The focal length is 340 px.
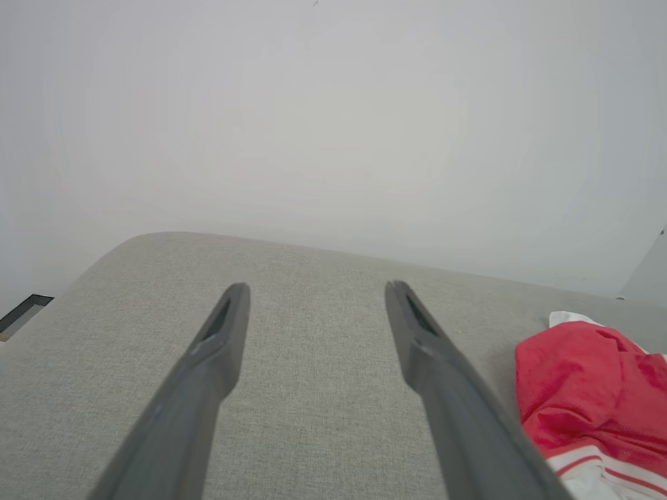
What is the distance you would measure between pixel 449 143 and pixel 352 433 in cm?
51.2

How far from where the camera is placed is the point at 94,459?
22.7 cm

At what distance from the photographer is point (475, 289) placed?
49.6cm

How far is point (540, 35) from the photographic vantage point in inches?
20.68

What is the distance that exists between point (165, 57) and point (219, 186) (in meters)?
0.230

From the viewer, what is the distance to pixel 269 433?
26.1 centimetres

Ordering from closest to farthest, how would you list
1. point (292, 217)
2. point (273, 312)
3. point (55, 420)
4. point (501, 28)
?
point (55, 420), point (273, 312), point (501, 28), point (292, 217)

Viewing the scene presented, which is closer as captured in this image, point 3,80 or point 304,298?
point 304,298

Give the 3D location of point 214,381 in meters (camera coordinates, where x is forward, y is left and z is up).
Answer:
(0.072, 0.025, -0.028)

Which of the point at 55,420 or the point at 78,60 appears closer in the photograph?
the point at 55,420

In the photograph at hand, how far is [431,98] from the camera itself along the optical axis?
56.9cm

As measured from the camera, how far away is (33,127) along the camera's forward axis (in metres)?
0.591

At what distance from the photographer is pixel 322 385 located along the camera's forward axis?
0.992 feet

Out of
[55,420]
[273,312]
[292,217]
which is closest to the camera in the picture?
[55,420]

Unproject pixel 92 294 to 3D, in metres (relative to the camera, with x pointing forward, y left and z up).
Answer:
(0.373, 0.274, -0.051)

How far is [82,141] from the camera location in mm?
603

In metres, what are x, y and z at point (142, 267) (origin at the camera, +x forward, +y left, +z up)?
(0.432, 0.249, -0.023)

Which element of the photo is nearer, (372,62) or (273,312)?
(273,312)

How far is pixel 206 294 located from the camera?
0.392 m

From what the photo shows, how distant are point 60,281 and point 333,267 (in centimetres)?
71.3

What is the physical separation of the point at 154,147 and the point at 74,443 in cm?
51.6

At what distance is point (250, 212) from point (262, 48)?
0.940 ft

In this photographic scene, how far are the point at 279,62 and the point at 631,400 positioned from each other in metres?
0.592
